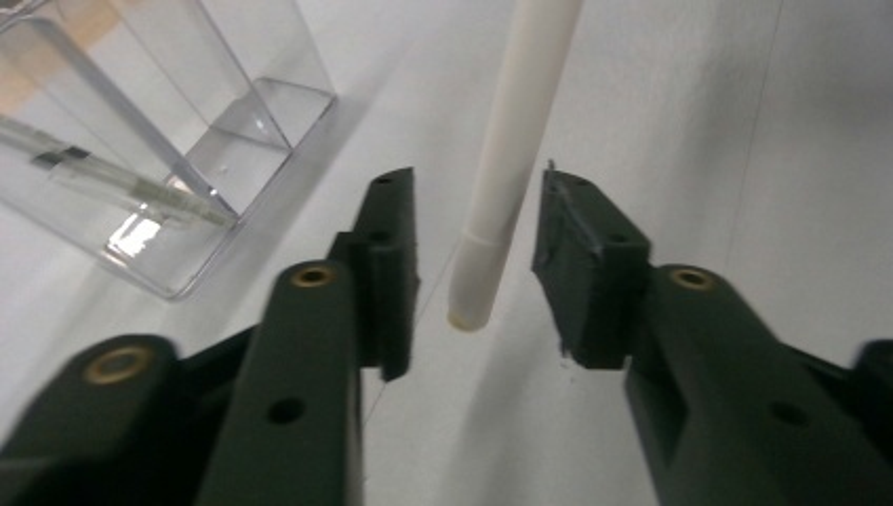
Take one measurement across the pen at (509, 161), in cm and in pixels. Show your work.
Physical span ~ 1.1 cm
Edge pixels: (483, 153), (531, 168)
Span in pixels = sqrt((531 - 483)**2 + (168 - 153)**2) = 50 px
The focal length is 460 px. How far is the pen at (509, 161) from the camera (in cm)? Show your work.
Distance from the camera = focal length * physical span / span in pixels = 460 * 1.1 / 50 = 10.1 cm
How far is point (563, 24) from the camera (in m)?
0.087
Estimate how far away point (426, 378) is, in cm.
15.3
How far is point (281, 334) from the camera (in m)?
0.067
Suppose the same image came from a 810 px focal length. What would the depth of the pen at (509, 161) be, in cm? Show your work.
Distance from the camera = focal length * physical span / span in pixels = 810 * 1.1 / 50 = 17.8 cm
